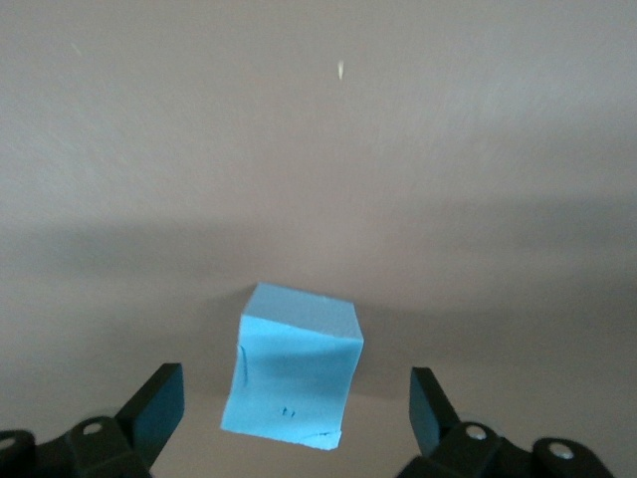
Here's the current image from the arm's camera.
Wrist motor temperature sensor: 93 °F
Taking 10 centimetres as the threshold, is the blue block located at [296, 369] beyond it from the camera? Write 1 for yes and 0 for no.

1

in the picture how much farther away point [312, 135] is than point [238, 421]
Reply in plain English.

Behind point [238, 421], at a greater camera distance, sits point [312, 135], by 3.6 centimetres.

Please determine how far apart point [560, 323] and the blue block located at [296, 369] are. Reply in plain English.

Taking depth into account, point [560, 323] and the blue block located at [296, 369] are 16.6 centimetres apart.

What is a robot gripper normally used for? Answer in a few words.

Grasping and holding objects

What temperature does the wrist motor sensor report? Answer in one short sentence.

The wrist motor sensor reports 93 °F.

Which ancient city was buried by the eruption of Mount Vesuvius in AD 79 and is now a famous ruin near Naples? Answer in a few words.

Pompeii

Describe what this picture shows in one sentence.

A light blue block sits on a plain greyish surface between the two black fingers of a gripper.

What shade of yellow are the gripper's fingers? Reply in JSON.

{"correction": "The gripper's fingers are not yellow", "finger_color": "black"}

